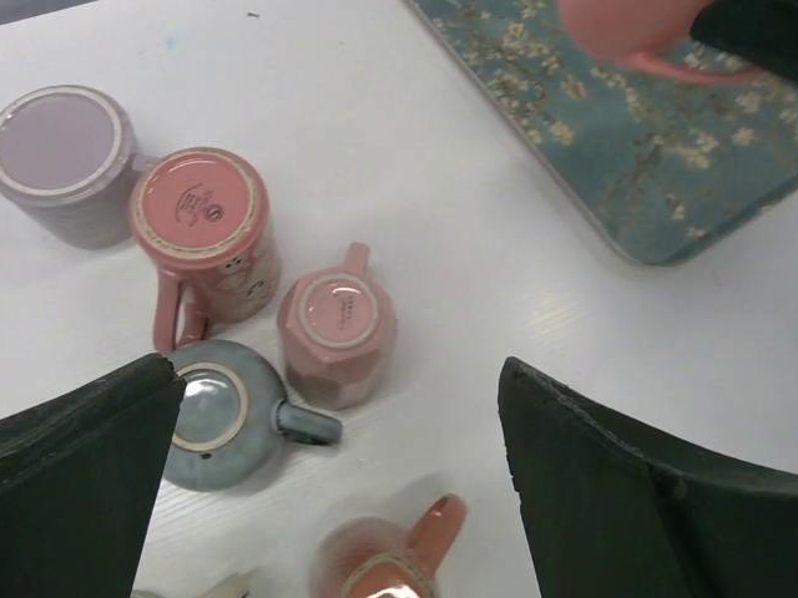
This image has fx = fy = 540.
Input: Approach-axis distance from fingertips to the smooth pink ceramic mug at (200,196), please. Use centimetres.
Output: Around 18.2 cm to go.
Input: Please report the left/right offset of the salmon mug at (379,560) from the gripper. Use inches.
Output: It comes to 0.7 in right.
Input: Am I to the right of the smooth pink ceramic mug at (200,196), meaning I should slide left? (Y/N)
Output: Y
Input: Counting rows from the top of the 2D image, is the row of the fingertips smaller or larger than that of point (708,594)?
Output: The row number is smaller for the fingertips.
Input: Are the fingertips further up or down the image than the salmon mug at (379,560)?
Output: In the image, the fingertips appear further up.
